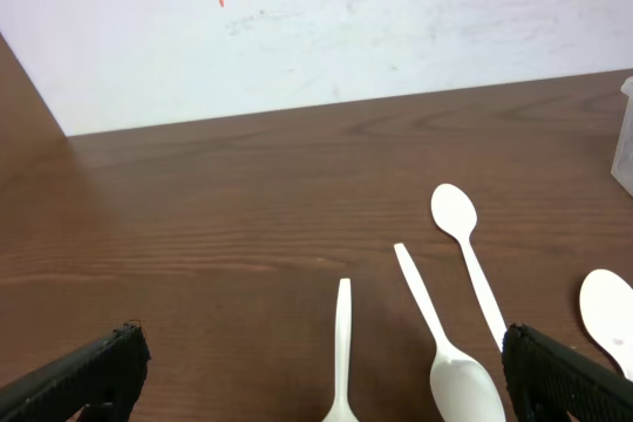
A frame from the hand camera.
What side-to-side motion aligns the claw with the white handle @ (x=488, y=304) (meters)?
Right: 0.122m
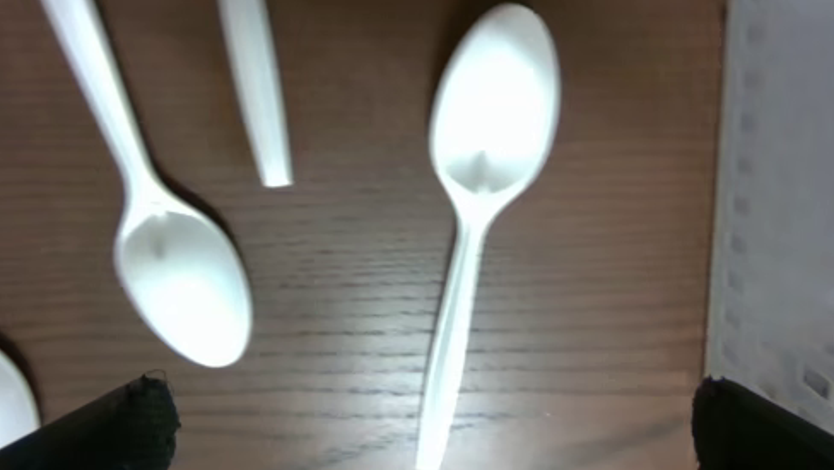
What side-to-side motion aligns the claw with the white handle @ (x=455, y=311) (meters)?
Right: 0.010m
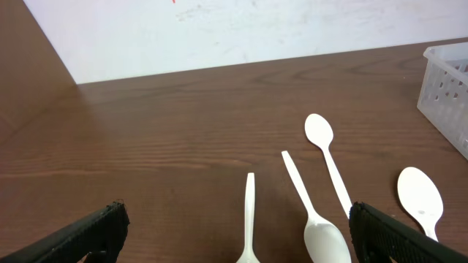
What side-to-side motion aligns the claw with the white spoon @ (x=319, y=132) (meters)?
Right: 0.122m
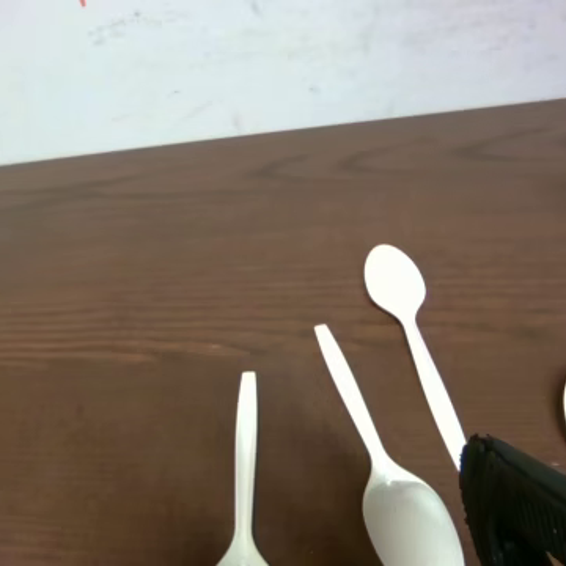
What side-to-side motion aligns the claw with the white spoon @ (x=395, y=285) (meters)?
Right: 0.122m
